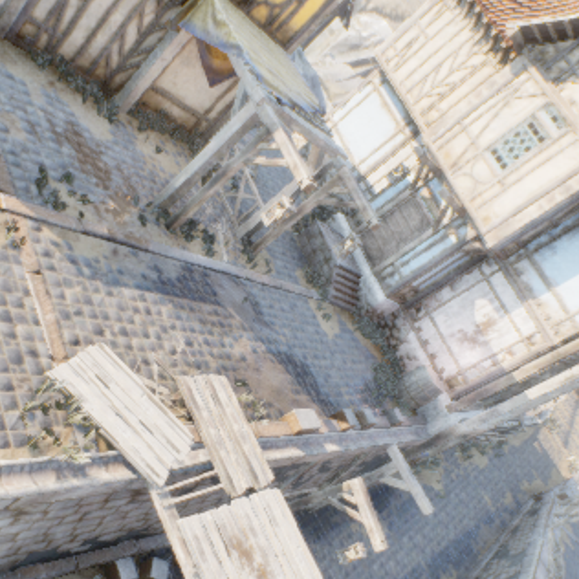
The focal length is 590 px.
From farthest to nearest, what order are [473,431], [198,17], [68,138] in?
[473,431] → [198,17] → [68,138]

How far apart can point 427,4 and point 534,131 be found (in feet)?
21.9

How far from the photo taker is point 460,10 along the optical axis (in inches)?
773

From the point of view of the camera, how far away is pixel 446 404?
16.8 meters

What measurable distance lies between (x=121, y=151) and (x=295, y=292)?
5380 mm

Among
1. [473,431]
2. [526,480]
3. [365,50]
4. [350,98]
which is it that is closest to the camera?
[473,431]

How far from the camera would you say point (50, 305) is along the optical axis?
7.96 m

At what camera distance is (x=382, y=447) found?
14306mm

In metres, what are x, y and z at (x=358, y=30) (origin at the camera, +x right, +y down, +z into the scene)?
(5.65, -22.31, 57.31)

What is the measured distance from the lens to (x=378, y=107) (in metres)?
21.3

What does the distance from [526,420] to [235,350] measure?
2156 cm

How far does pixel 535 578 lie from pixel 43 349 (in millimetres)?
15840

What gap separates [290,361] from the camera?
12.7m

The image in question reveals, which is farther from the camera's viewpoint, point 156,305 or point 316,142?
point 316,142

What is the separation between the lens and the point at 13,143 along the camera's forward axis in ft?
31.3

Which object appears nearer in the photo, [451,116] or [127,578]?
[127,578]

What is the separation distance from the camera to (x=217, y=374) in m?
10.2

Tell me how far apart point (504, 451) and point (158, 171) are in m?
20.5

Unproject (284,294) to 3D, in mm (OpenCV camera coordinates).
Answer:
(-175, 214, 14606)

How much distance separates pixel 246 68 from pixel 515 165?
825 cm

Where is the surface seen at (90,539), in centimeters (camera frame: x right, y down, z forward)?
(-326, 410, 881)

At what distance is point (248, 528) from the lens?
7975mm

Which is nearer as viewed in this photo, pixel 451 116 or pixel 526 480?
pixel 451 116
